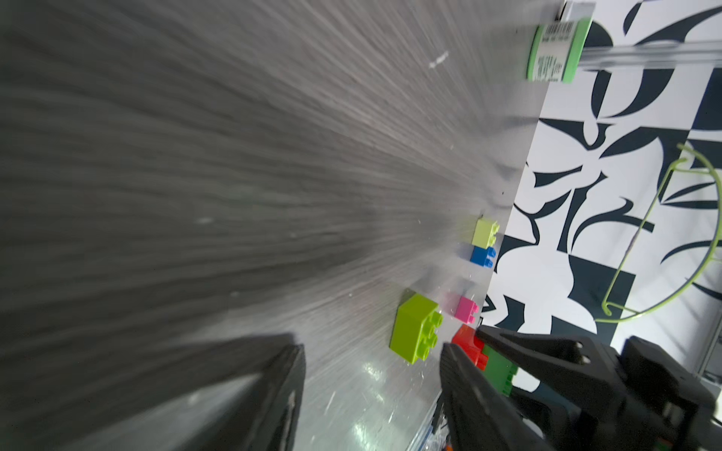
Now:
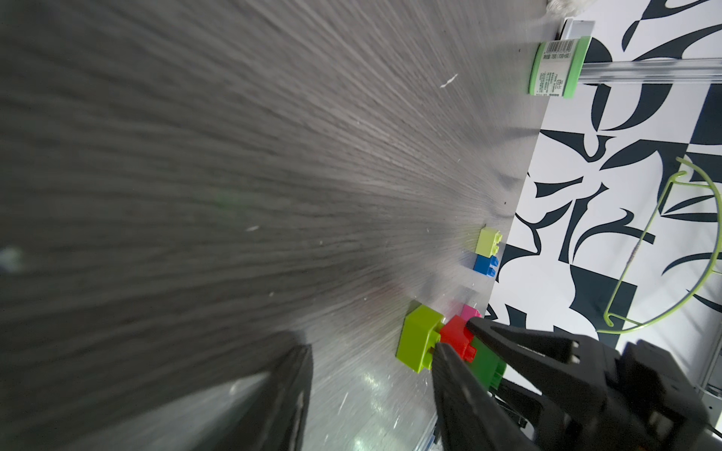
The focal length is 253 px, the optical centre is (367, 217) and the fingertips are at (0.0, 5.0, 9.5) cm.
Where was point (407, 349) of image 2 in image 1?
[400, 342]
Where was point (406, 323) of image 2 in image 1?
[398, 314]
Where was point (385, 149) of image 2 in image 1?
[367, 133]
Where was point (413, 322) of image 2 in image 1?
[405, 313]
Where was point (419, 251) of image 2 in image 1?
[410, 243]
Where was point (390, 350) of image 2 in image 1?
[382, 346]
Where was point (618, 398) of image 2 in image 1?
[631, 393]
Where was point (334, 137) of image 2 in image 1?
[303, 118]
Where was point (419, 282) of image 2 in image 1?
[411, 275]
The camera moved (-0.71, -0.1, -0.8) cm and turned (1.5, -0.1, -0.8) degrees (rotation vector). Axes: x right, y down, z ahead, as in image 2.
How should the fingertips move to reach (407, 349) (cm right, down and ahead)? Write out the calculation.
In image 1: (400, 342)
Lens distortion: small
Without the rotation = (400, 342) rotated by (-1.5, 0.1, 0.8) degrees = (399, 351)
Shift in x = 399 - 407 = -8 px, too small to triangulate
Depth by eye ~ 17.8 cm
Right of the camera ~ 2.8 cm
Down from the camera ~ 8.8 cm
From the fingertips = (right, down, depth) - fingertips = (2.8, 8.8, 17.8) - (0.0, 5.0, 9.5) = (2.8, 3.8, 8.3) cm
Would the fingertips close on that exact spot? no
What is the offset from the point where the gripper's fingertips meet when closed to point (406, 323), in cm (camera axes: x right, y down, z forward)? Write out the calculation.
In image 1: (398, 314)
Lens distortion: small
Without the rotation = (398, 314) rotated by (-1.5, 0.1, 0.8) degrees = (397, 322)
Shift in x = 397 - 406 = -9 px, too small to triangulate
Depth by eye ~ 17.8 cm
Right of the camera ~ 2.7 cm
Down from the camera ~ 7.0 cm
From the fingertips = (right, down, depth) - fingertips = (2.7, 7.0, 17.8) - (0.0, 5.0, 9.5) = (2.7, 2.0, 8.3) cm
Would the fingertips close on that exact spot? no
